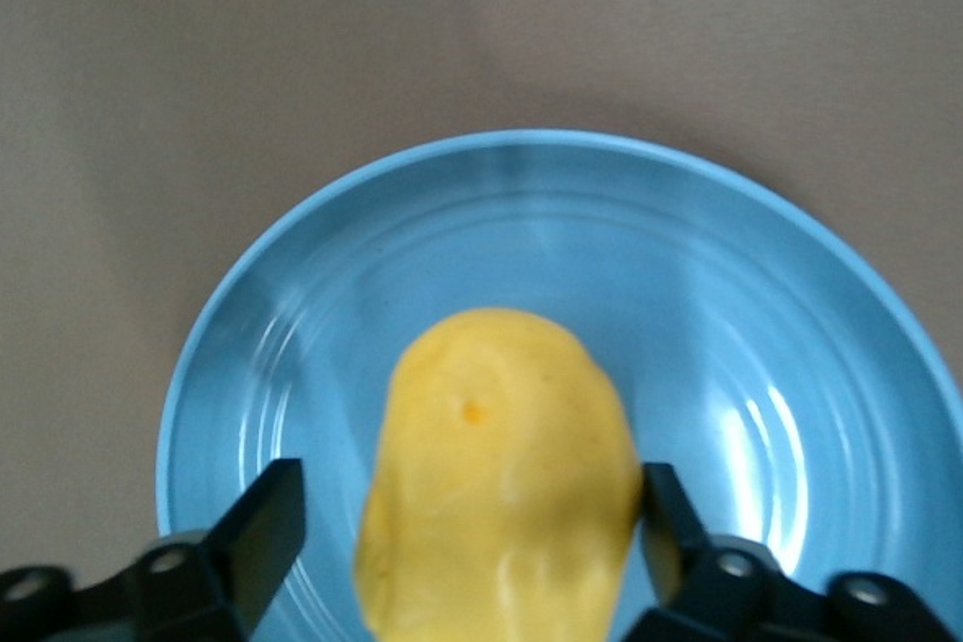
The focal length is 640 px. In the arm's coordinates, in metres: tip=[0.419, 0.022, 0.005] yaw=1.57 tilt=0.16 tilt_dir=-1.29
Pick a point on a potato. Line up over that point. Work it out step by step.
Potato: pixel (492, 479)
Where the gripper would land: (478, 482)
Offset right in the picture ≈ 0.012 m
Offset up in the picture ≈ 0.022 m
Picture right, in the arm's axes = (cos(yaw), sin(yaw)) = (cos(1.57), sin(1.57)) = (0.001, 1.000)
Picture up, in the arm's axes = (-sin(yaw), cos(yaw)) = (-1.000, 0.001)
Move = offset right × picture right + offset up × picture up = 0.012 × (0.001, 1.000) + 0.022 × (-1.000, 0.001) = (-0.022, 0.012) m
Goal = tip + move = (0.419, 0.022) + (-0.022, 0.012) = (0.397, 0.034) m
Length of the move = √((-0.022)² + 0.012²) = 0.025 m
Lined up before the move (within 0.02 m)? 0.025 ≥ 0.02, so no
